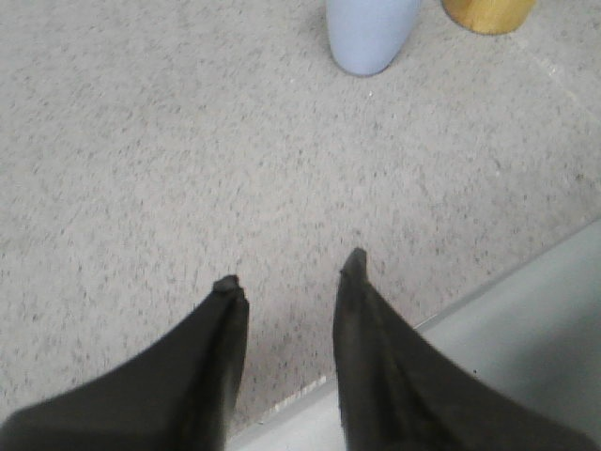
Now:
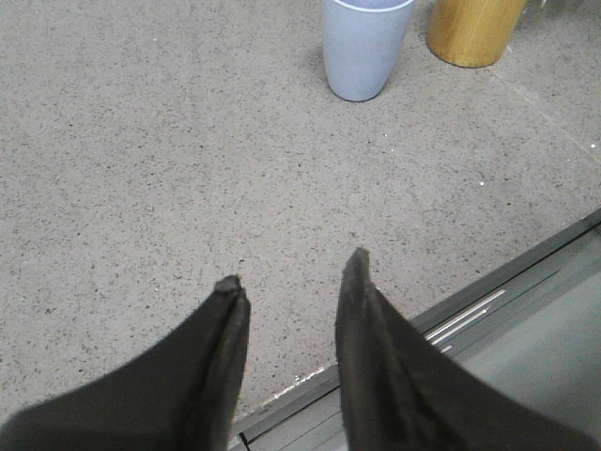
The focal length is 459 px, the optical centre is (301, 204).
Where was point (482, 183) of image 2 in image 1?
[497, 173]
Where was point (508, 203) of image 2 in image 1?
[524, 196]
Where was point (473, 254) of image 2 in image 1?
[485, 253]
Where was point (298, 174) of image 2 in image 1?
[298, 162]
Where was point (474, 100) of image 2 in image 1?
[492, 73]
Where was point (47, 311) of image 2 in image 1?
[34, 318]
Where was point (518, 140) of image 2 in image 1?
[539, 123]
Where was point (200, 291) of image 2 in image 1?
[195, 295]
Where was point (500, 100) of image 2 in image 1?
[520, 73]
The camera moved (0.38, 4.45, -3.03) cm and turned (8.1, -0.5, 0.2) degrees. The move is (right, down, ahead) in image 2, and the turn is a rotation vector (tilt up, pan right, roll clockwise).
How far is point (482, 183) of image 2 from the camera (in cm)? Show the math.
Same point in image 1: (497, 173)
Lens distortion: small
Without the rotation = (497, 173) rotated by (-8.1, 0.5, -0.2) degrees = (502, 237)
Parallax in y = 237 − 183 = 54 px
Pixels from centre = 237 − 204 = 33 px
Depth = (focal length × move down − pixels from centre × move ahead) / parallax = (459 × 4.45 − 33 × (-3.03)) / 54 = (2042.55 − (-99.99)) / 54 = 2142.54 / 54 = 39.7 cm
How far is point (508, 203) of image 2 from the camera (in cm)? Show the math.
Same point in image 1: (524, 196)
Lens distortion: small
Without the rotation = (524, 196) rotated by (-8.1, 0.5, -0.2) degrees = (531, 260)
Parallax in y = 260 − 203 = 57 px
Pixels from centre = 260 − 204 = 56 px
Depth = (focal length × move down − pixels from centre × move ahead) / parallax = (459 × 4.45 − 56 × (-3.03)) / 57 = (2042.55 − (-169.68)) / 57 = 2212.23 / 57 = 38.8 cm
